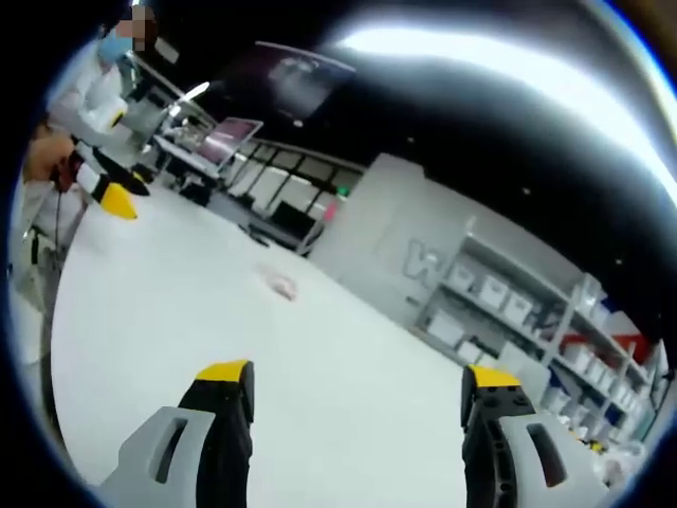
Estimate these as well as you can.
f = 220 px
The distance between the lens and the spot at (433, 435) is 228 mm.
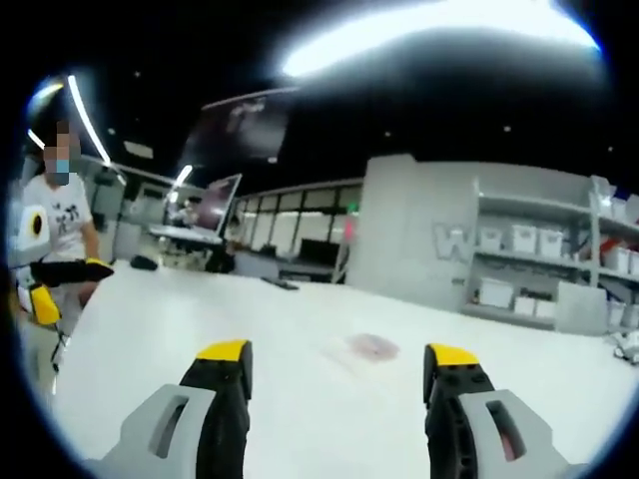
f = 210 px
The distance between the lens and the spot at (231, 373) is 70 mm.
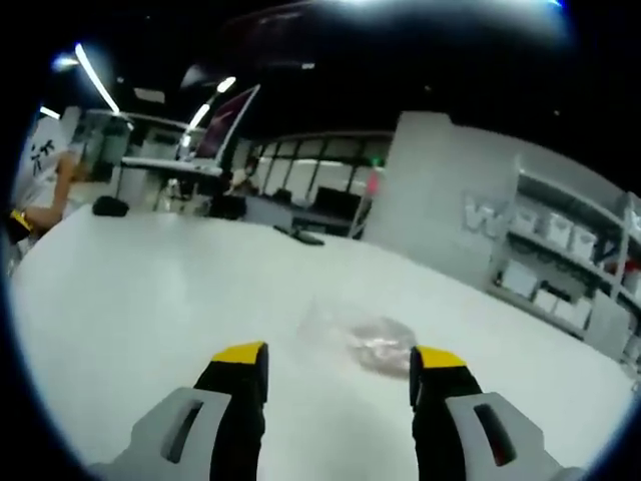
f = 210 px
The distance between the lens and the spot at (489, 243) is 2028 mm.
